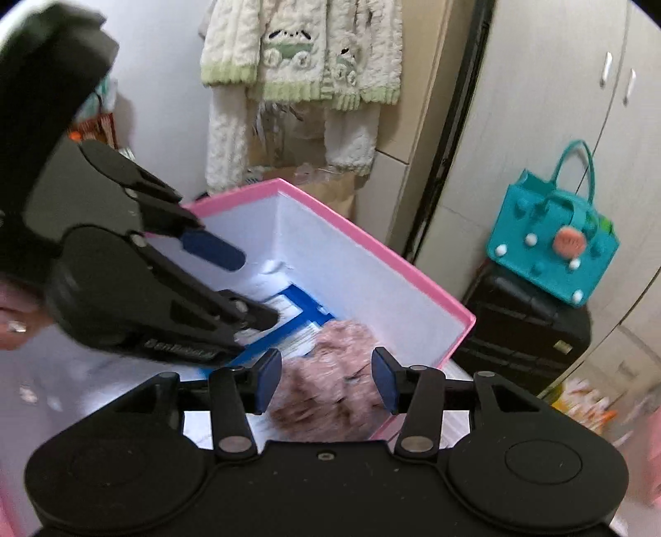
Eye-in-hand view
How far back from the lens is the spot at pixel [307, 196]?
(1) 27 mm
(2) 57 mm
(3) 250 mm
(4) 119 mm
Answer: (3) 250 mm
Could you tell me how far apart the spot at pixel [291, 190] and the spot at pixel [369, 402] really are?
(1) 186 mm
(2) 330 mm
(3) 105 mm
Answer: (1) 186 mm
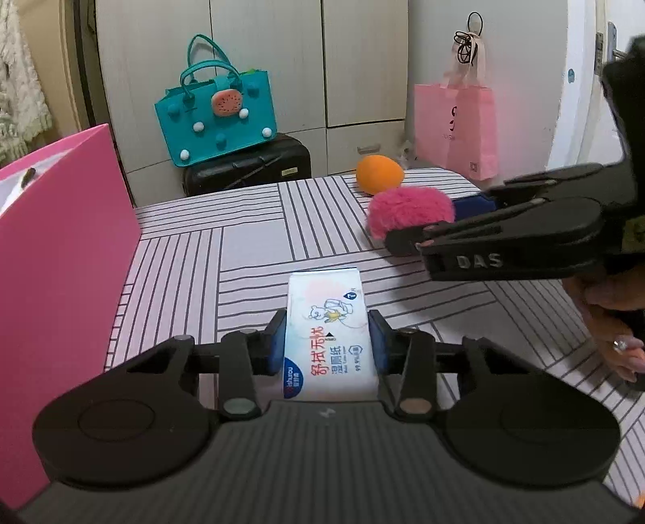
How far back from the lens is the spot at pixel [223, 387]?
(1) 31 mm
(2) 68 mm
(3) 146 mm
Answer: (2) 68 mm
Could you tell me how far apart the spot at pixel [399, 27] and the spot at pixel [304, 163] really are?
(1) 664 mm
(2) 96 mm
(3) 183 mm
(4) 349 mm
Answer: (1) 664 mm
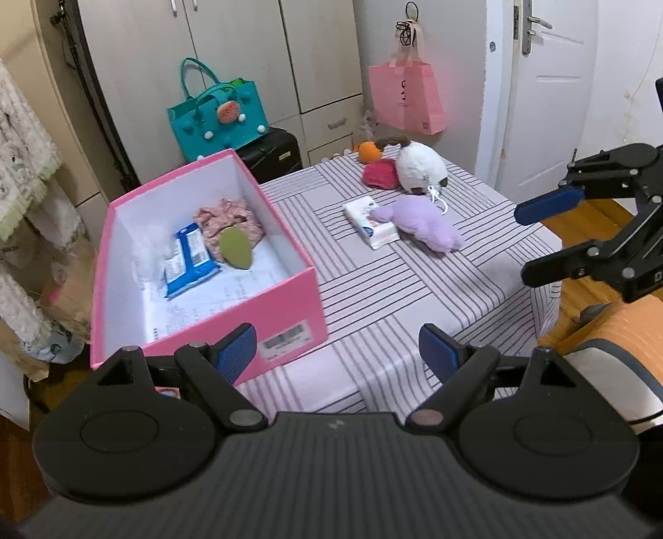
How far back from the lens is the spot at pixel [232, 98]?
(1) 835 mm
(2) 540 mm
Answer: (1) 835 mm
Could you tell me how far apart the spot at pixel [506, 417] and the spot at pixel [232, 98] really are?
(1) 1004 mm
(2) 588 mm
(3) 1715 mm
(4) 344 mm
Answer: (1) 1004 mm
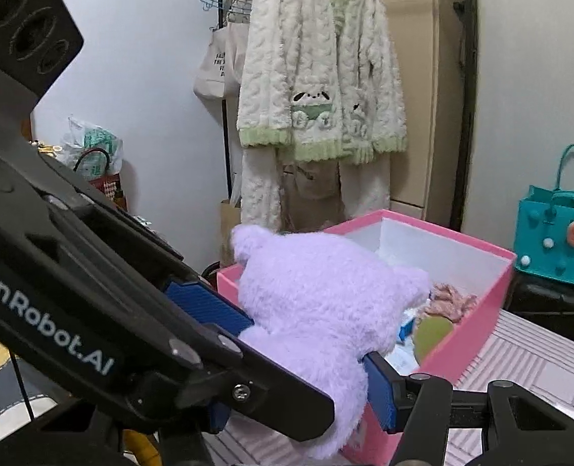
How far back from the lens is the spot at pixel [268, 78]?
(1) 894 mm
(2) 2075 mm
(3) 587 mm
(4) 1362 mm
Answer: (1) 894 mm
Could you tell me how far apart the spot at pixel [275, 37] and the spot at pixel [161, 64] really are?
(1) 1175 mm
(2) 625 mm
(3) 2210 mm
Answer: (2) 625 mm
